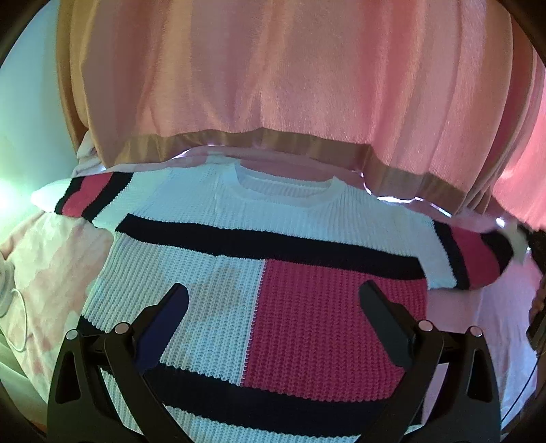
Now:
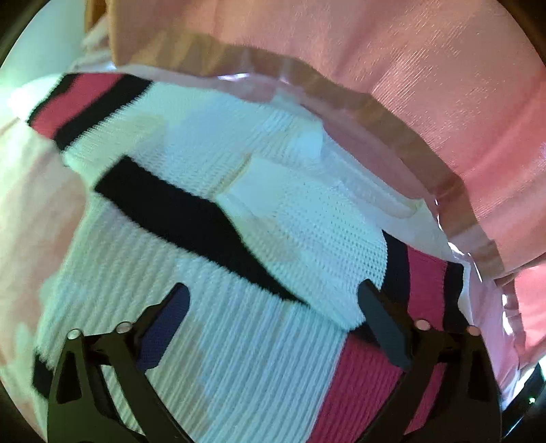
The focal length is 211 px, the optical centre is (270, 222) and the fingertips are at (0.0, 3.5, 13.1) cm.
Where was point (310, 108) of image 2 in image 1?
[233, 155]
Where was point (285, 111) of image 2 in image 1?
[212, 164]
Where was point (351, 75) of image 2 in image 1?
[241, 122]
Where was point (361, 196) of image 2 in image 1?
[272, 193]
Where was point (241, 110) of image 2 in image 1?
[186, 173]
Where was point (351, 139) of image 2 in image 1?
[266, 162]
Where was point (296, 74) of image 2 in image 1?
[213, 138]
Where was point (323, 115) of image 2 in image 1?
[243, 156]
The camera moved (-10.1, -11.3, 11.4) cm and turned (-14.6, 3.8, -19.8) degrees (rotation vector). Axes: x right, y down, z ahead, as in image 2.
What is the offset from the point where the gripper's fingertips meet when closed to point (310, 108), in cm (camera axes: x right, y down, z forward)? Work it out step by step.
In image 1: (233, 155)
Lens distortion: too large to triangulate
Depth by eye ≈ 28.6 cm
Right of the camera ≈ 6.0 cm
Down from the camera ≈ -17.5 cm
Offset = (right, down, depth) − fingertips = (6.0, -17.5, 28.6) − (0.0, 3.5, 13.1) = (6.0, -21.0, 15.5) cm
Is that point where the fingertips would close? no
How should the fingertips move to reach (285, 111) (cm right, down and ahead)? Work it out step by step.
In image 1: (212, 164)
Lens distortion: noticeable, but triangulation still works here
With the camera's turn undone = (212, 164) rotated by (14.6, -3.8, 19.8) degrees = (225, 77)
Shift in x = 225 − 285 = -60 px
Pixels from centre = 225 − 270 = -45 px
Depth = (focal length × move right − pixels from centre × move ahead) / shift = (211 × (-10.1) − (-45) × 11.4) / (-60) = (-2131.1 − (-513)) / (-60) = -1618.1 / (-60) = 27.0 cm
Right of the camera ≈ 2.1 cm
Down from the camera ≈ -15.7 cm
Offset = (right, down, depth) − fingertips = (2.1, -15.7, 27.0) − (0.0, 3.5, 13.1) = (2.1, -19.2, 13.9) cm
Is that point where the fingertips would close? no
